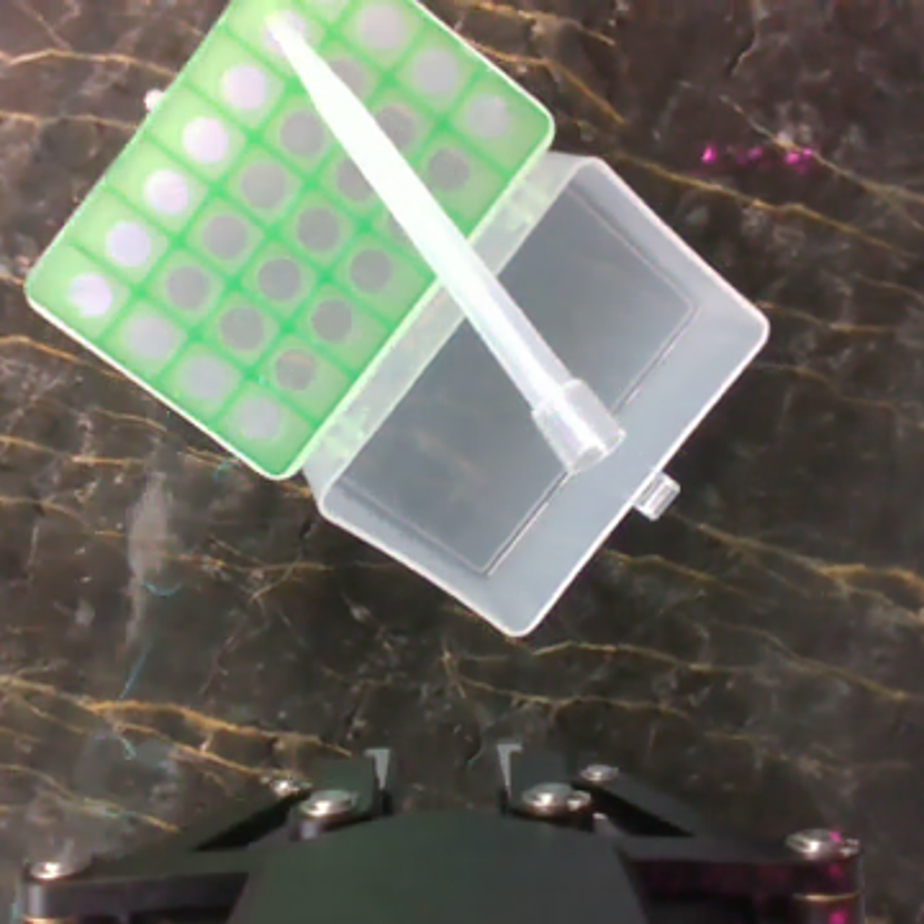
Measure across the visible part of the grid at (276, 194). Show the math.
Actual size ≈ 8.5 cm
Endpoints: (159, 103), (418, 305)
Apparent size = √((418 − 159)² + (305 − 103)²) = 328 px
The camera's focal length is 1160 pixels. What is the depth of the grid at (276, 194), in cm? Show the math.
Distance = focal length × actual size / apparent size = 1160 × 8.5 / 328 = 30.1 cm
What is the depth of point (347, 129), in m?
0.286
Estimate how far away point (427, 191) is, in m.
0.306
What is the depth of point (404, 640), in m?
0.462
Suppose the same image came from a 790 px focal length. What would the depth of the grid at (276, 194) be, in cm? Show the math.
Distance = focal length × actual size / apparent size = 790 × 8.5 / 328 = 20.5 cm
